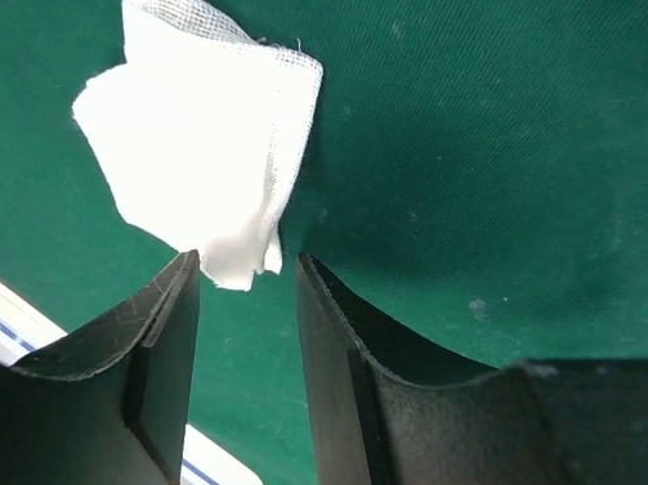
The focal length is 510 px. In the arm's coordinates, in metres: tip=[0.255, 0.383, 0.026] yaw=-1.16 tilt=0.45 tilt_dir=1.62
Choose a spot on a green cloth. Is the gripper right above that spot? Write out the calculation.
Green cloth: at (474, 192)
Spot straight below the gripper: (249, 256)
Gap right in the picture ≈ 0.052 m
Gap up in the picture ≈ 0.037 m
Picture right, in the arm's axes = (cos(yaw), sin(yaw)) = (cos(-1.16), sin(-1.16)) = (0.399, -0.917)
Picture up, in the arm's axes = (-sin(yaw), cos(yaw)) = (0.917, 0.399)
Move = gap right · picture right + gap up · picture up = 0.052 · (0.399, -0.917) + 0.037 · (0.917, 0.399) = (0.055, -0.033) m
New position = tip + move = (0.255, 0.383) + (0.055, -0.033) = (0.310, 0.350) m
Length of the move = √(0.055² + (-0.033)²) = 0.064 m
Lined up (within 0.02 m)? 0.064 ≥ 0.02, so no
